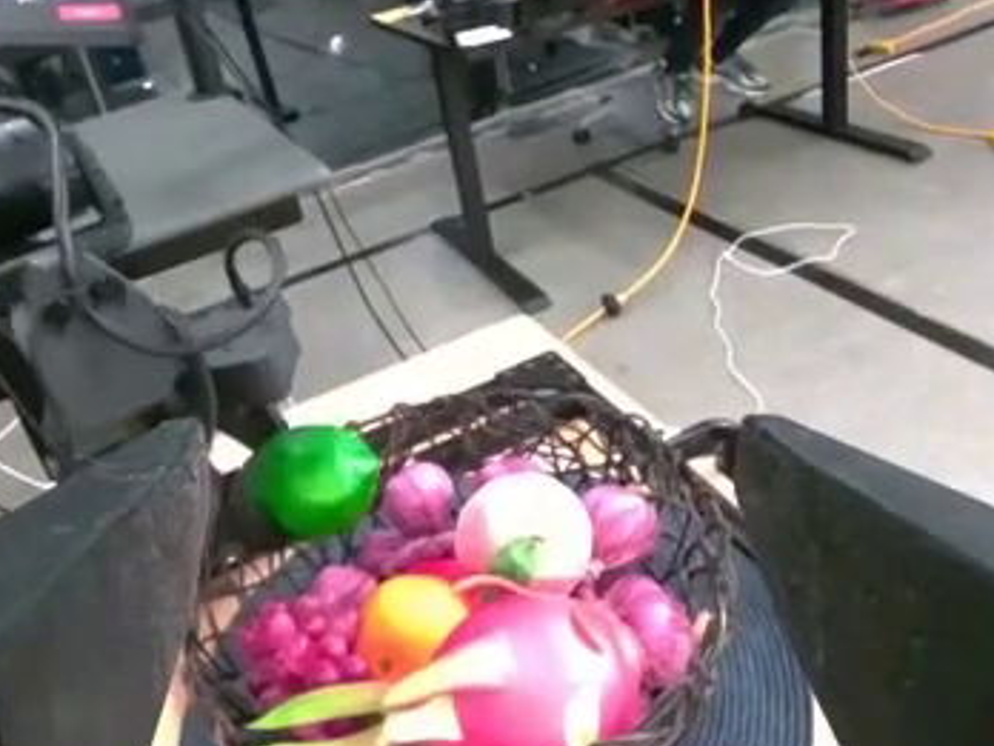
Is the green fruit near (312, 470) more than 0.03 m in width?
Yes

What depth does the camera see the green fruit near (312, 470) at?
53.4 cm

